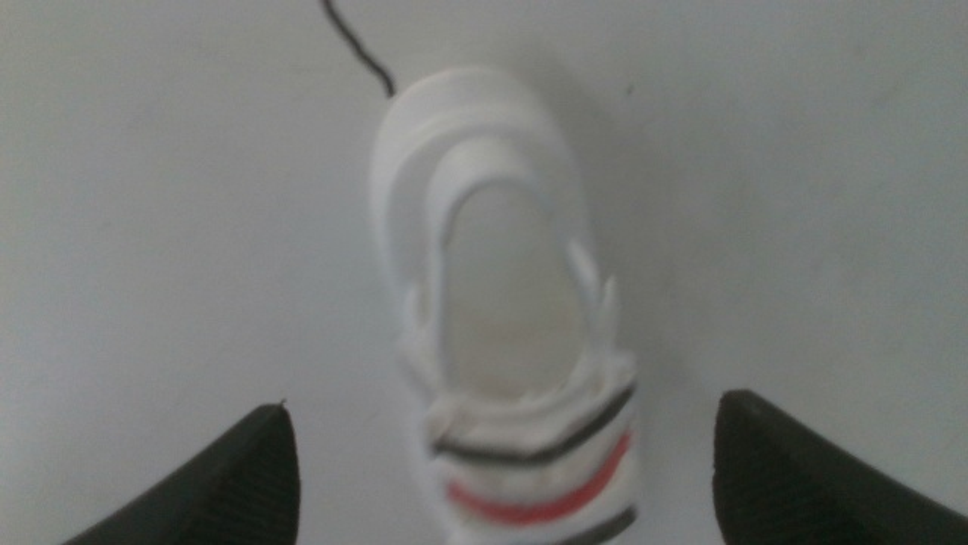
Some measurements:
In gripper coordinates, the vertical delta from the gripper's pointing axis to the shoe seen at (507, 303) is 10 millimetres up.
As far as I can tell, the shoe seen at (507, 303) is 149 millimetres from the camera.
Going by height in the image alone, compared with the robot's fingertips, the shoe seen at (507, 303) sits higher.
